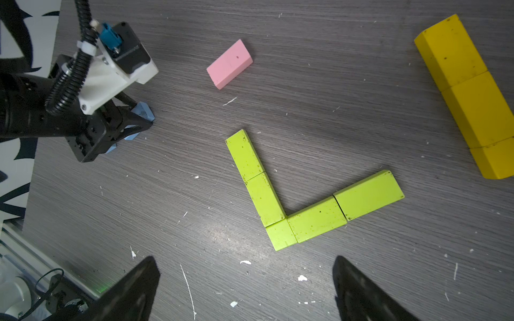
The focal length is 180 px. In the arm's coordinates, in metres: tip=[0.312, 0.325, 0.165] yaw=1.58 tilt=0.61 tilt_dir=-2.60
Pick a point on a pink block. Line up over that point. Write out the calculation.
Pink block: pixel (234, 60)
Spot straight below the gripper: (287, 209)
Offset right in the picture ~ -0.066 m
Offset up in the picture ~ 0.184 m
Picture right, in the arm's axes = (cos(yaw), sin(yaw)) = (cos(1.58), sin(1.58)) = (-0.009, 1.000)
Picture up, in the arm's axes = (-sin(yaw), cos(yaw)) = (-1.000, -0.009)
Move = offset right * picture right + offset up * picture up = -0.066 * (-0.009, 1.000) + 0.184 * (-1.000, -0.009) = (-0.183, -0.068) m
Target = tip + move = (0.312, 0.325) + (-0.183, -0.068) = (0.129, 0.257) m
Distance to move = sqrt((-0.183)**2 + (-0.068)**2) = 0.195 m
Lined up before moving (within 0.02 m)? 0.195 >= 0.02, so no
